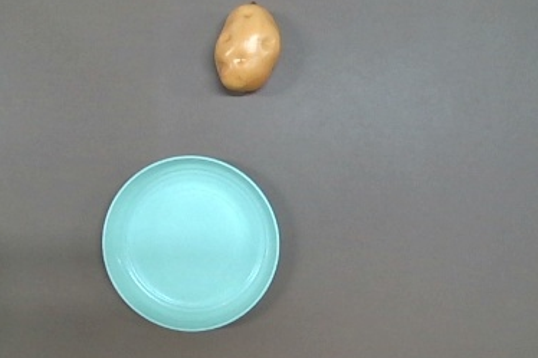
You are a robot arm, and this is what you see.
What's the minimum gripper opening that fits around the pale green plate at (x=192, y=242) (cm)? 19.8 centimetres.
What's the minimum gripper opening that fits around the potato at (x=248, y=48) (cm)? 6.7 centimetres.
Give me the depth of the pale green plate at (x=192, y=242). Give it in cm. 63.6 centimetres.
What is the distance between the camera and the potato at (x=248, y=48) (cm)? 57.5 centimetres.
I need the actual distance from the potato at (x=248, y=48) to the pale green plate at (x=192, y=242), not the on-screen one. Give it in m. 0.223 metres.
